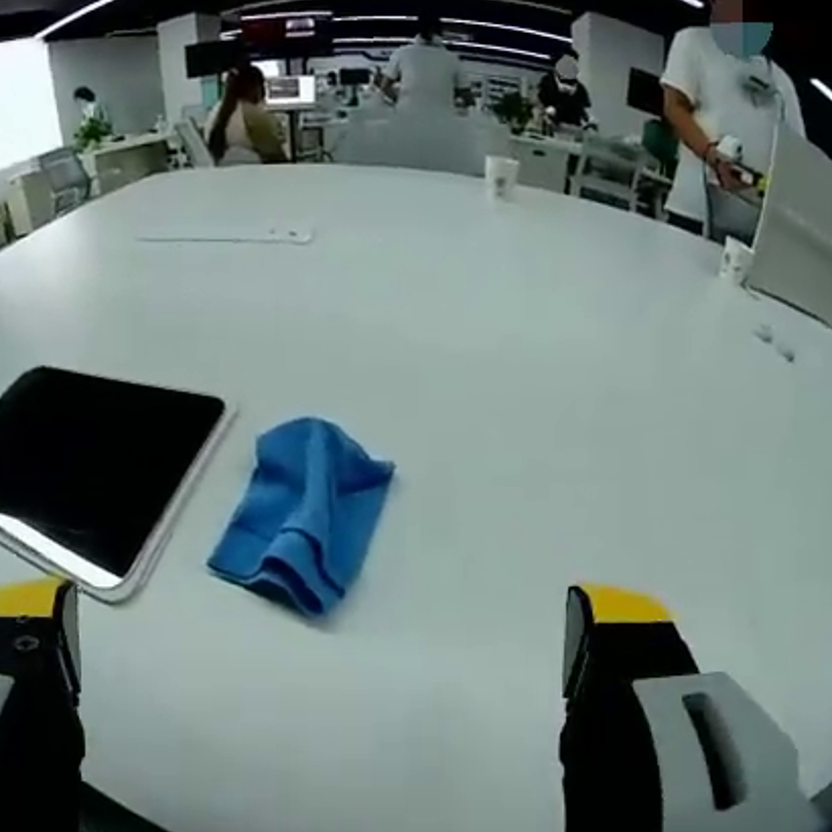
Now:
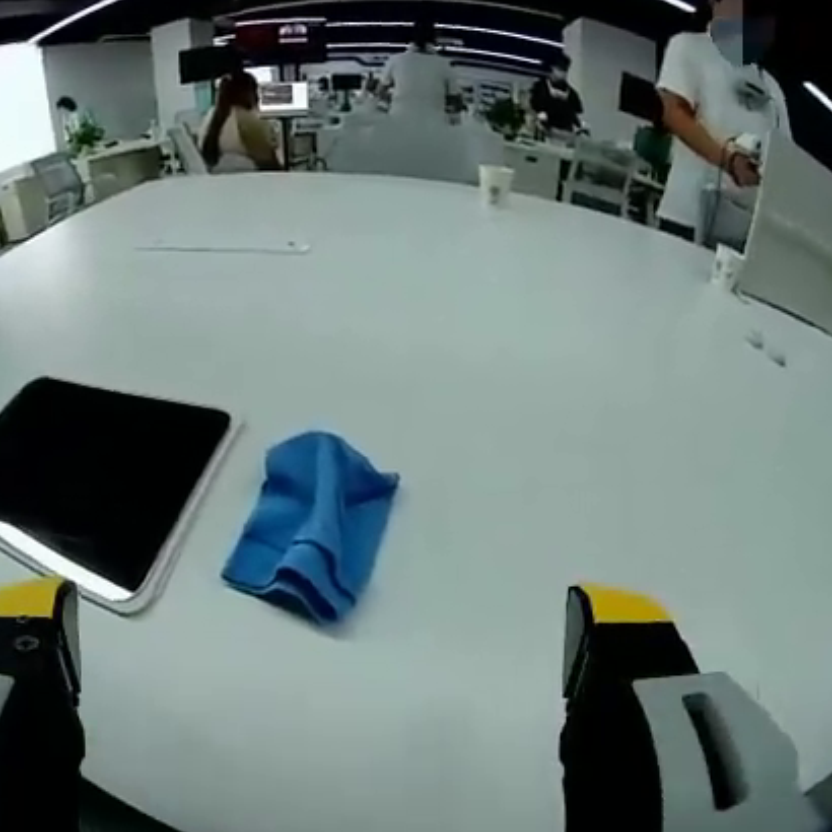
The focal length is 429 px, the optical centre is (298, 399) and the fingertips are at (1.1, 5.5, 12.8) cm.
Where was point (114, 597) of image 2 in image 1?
[101, 585]
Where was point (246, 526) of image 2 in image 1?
[235, 514]
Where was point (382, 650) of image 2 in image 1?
[374, 644]
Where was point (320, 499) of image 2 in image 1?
[310, 487]
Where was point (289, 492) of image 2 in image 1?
[279, 479]
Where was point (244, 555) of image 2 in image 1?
[232, 543]
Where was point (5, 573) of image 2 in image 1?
[2, 568]
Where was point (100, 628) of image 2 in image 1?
[91, 619]
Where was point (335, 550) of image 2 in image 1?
[323, 540]
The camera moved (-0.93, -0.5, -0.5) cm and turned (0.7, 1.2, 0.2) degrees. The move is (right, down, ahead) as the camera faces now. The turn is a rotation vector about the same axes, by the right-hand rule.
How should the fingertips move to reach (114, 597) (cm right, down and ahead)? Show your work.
Same point in image 1: (101, 585)
Lens distortion: too large to triangulate
Estimated depth: about 19.8 cm
Right of the camera: about -9.9 cm
Down from the camera: about 10.7 cm
Offset = (right, down, depth) - fingertips = (-9.9, 10.7, 19.8) - (1.1, 5.5, 12.8) = (-11.0, 5.2, 7.0) cm
Is that point where the fingertips would close? no
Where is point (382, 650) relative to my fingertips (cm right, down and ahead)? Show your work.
Same point in image 1: (374, 644)
Lens distortion: too large to triangulate
Estimated depth: about 18.0 cm
Right of the camera: about 4.1 cm
Down from the camera: about 12.2 cm
Offset = (right, down, depth) - fingertips = (4.1, 12.2, 18.0) - (1.1, 5.5, 12.8) = (3.0, 6.7, 5.2) cm
Is that point where the fingertips would close? no
